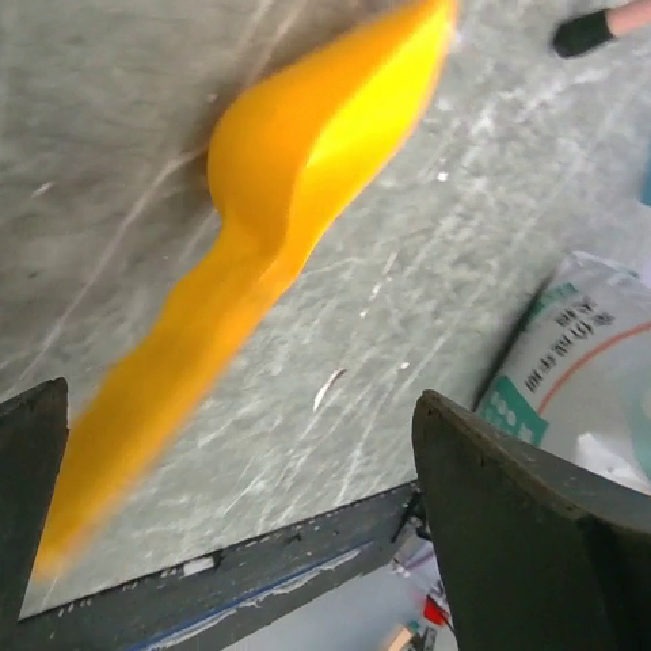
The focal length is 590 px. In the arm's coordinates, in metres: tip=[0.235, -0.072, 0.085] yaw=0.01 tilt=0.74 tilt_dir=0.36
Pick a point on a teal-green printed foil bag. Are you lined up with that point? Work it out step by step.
Teal-green printed foil bag: at (627, 389)
Going straight down, the gripper lands at: (168, 336)
Offset right in the image: about 0.328 m
Offset up in the image: about -0.178 m
Image right, in the arm's axes = (cos(yaw), sin(yaw)) = (cos(0.01), sin(0.01)) = (1.000, 0.010)
Image up, in the arm's axes = (-sin(yaw), cos(yaw)) = (-0.010, 1.000)
Move = offset right * image right + offset up * image up = 0.328 * (1.000, 0.010) + (-0.178) * (-0.010, 1.000) = (0.330, -0.175) m
Goal = tip + move = (0.235, -0.072) + (0.330, -0.175) = (0.565, -0.247) m
Length of the move = sqrt(0.330^2 + (-0.175)^2) = 0.374 m
Lined up (within 0.02 m)? 0.374 >= 0.02, so no
